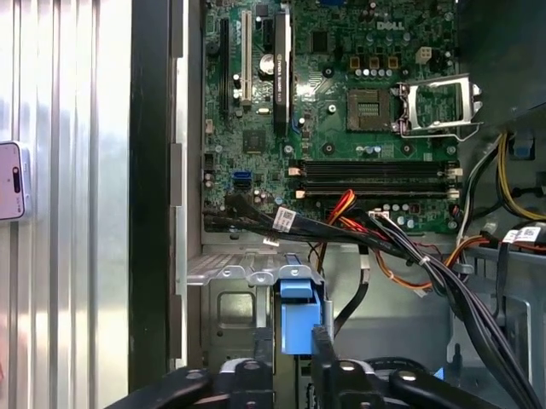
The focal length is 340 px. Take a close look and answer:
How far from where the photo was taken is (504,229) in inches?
12.91

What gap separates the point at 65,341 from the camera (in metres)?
0.333

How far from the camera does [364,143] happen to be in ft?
1.062

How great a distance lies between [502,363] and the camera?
212 millimetres

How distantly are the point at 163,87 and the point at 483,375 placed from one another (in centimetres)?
33.9

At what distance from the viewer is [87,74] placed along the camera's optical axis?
13.30 inches

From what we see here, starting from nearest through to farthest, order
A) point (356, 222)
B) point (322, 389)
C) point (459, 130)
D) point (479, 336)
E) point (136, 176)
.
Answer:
point (322, 389) → point (136, 176) → point (479, 336) → point (356, 222) → point (459, 130)

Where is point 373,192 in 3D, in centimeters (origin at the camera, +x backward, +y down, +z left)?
(-31.1, -1.4, -9.3)

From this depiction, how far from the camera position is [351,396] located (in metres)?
0.091

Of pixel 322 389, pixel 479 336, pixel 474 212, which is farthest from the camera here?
pixel 474 212

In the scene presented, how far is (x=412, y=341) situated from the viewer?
1.103ft

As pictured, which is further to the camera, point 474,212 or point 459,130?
point 474,212

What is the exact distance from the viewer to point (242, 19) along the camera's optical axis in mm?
317

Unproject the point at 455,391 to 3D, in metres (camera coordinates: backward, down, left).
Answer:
(-0.098, 0.054, -0.054)

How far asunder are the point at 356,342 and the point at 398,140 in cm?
20.4

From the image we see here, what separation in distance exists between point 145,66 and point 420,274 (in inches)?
11.90

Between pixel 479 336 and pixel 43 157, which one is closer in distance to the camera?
pixel 479 336

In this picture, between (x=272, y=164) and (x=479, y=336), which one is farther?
(x=272, y=164)

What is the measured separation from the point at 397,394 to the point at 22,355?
37.7 centimetres

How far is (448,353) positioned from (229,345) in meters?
0.194

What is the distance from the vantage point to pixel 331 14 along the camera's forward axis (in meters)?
0.326

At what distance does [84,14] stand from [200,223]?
0.246m

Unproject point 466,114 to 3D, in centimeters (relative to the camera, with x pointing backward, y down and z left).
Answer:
(-30.1, -8.4, -17.5)
